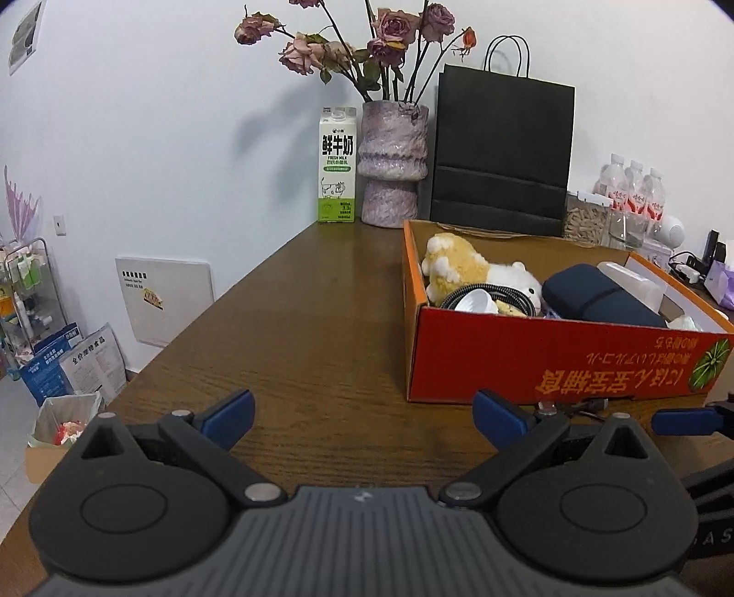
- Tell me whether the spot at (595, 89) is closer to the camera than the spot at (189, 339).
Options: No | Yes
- No
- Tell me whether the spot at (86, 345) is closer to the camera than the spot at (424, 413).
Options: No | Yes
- No
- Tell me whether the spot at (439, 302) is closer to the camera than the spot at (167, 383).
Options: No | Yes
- No
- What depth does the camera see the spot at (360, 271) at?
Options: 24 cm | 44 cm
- 44 cm
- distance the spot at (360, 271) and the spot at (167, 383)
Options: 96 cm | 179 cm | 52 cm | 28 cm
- 28 cm
